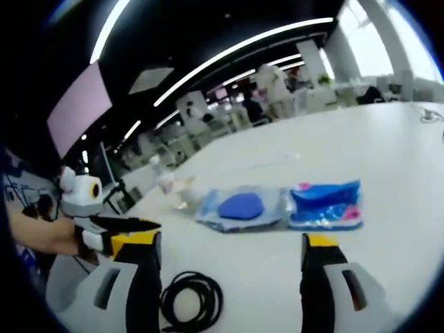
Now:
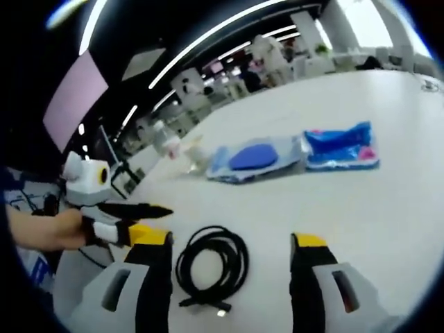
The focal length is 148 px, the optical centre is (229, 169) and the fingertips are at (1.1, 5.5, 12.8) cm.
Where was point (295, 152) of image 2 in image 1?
[279, 209]
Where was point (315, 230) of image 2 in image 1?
[292, 284]
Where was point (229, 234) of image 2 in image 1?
[209, 280]
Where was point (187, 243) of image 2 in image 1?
[172, 281]
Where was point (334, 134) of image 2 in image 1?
[321, 193]
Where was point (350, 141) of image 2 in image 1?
[336, 200]
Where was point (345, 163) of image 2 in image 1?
[328, 223]
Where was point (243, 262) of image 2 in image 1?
[217, 304]
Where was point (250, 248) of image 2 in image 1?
[226, 293]
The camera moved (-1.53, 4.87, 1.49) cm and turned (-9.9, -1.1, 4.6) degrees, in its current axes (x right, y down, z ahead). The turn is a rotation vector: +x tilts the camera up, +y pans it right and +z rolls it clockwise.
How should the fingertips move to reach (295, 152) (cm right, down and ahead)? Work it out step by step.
Match in image 1: (279, 209)
Lens distortion: too large to triangulate
Depth by eye ≈ 23.3 cm
Right of the camera ≈ 11.4 cm
Down from the camera ≈ -2.9 cm
From the fingertips = (right, down, depth) - fingertips = (11.4, -2.9, 23.3) - (1.1, 5.5, 12.8) = (10.3, -8.4, 10.5) cm
Would the fingertips close on that exact spot? no
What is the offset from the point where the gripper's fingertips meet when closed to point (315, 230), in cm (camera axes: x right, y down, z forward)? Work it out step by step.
Match in image 1: (292, 284)
Lens distortion: too large to triangulate
Depth by eye ≈ 13.8 cm
Right of the camera ≈ 9.9 cm
Down from the camera ≈ 7.0 cm
From the fingertips = (right, down, depth) - fingertips = (9.9, 7.0, 13.8) - (1.1, 5.5, 12.8) = (8.8, 1.5, 1.0) cm
Would the fingertips close on that exact spot? no
